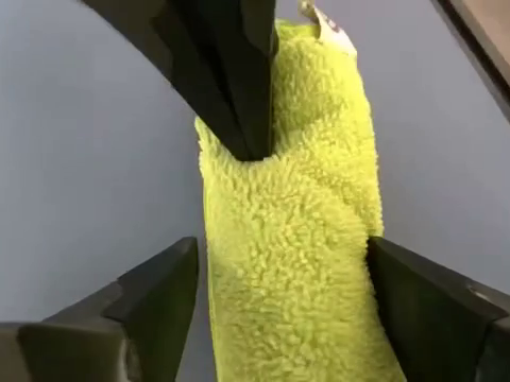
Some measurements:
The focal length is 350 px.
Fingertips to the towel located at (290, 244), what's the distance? approx. 0.4 inches
